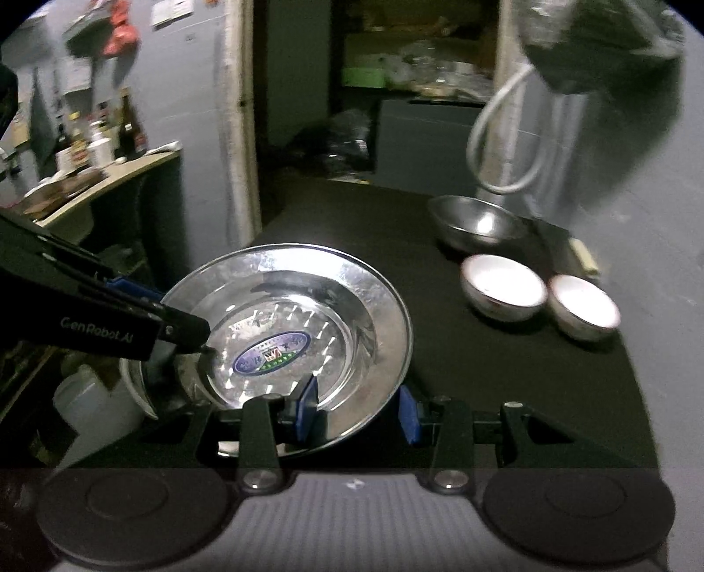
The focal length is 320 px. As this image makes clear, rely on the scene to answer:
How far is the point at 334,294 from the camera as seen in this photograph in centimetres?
20.1

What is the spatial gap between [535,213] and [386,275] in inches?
13.98

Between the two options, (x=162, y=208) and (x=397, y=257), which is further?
(x=162, y=208)

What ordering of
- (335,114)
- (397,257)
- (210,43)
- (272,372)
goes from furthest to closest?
(335,114), (210,43), (397,257), (272,372)

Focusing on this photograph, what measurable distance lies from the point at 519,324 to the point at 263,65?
1000 millimetres

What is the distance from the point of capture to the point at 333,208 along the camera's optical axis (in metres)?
0.490

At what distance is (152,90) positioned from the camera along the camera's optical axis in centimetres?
73.7

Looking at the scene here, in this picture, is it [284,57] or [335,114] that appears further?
[335,114]

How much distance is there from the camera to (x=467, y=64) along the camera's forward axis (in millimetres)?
1447

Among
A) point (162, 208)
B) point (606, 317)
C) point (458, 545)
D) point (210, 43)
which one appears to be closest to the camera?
point (458, 545)

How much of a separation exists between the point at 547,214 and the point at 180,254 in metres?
1.242

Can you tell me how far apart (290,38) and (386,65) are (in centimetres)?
58.1

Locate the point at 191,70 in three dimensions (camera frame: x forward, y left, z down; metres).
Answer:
(0.690, 0.496, -0.695)

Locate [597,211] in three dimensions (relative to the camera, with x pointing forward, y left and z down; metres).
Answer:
(0.391, -0.376, -0.143)

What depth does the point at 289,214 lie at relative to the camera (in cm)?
46.9

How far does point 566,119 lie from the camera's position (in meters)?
0.501

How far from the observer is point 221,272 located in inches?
7.89

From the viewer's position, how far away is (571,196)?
1.630ft

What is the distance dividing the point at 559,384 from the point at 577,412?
0.108ft

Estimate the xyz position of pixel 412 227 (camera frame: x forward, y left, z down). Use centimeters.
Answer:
(45.2, -8.0, -10.8)

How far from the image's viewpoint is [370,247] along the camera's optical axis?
40.1 cm

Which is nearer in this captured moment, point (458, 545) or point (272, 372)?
point (458, 545)

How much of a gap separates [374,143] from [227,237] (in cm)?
106.3
